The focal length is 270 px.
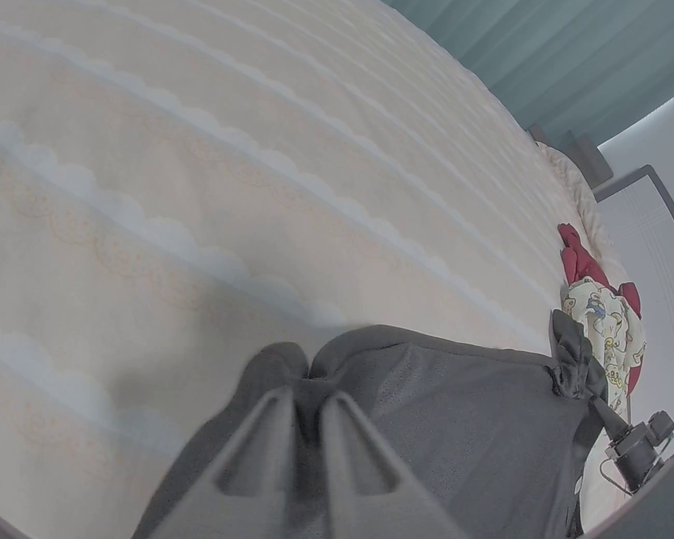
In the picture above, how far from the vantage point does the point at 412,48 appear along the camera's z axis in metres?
0.471

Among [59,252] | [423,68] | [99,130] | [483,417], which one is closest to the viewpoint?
[59,252]

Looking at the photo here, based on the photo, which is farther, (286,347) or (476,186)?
(476,186)

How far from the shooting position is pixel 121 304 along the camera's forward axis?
0.291 ft

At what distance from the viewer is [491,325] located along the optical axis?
22.7 cm

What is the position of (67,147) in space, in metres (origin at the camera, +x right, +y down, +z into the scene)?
(-0.135, -0.061, 0.087)

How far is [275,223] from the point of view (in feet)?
0.466

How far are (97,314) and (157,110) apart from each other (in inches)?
4.76

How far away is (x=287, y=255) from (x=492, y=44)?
141.0cm

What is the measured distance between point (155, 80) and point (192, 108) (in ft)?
0.121

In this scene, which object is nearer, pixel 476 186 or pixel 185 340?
pixel 185 340

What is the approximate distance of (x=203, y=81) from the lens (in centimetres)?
14.7

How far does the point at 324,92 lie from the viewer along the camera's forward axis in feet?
0.704

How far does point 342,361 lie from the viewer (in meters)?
0.125

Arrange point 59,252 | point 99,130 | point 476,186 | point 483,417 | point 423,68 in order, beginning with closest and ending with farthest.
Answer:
point 59,252, point 99,130, point 483,417, point 476,186, point 423,68

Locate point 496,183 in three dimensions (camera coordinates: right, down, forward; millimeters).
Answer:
(248, -128, 375)

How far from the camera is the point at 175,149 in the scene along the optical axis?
4.81 inches

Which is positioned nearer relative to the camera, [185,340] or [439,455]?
[185,340]

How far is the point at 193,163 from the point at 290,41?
213 mm

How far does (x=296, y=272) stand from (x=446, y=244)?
148mm

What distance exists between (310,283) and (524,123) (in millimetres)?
1633

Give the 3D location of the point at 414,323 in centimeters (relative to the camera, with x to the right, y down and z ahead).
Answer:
(5.1, 3.5, 17.4)

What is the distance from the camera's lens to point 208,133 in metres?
0.137
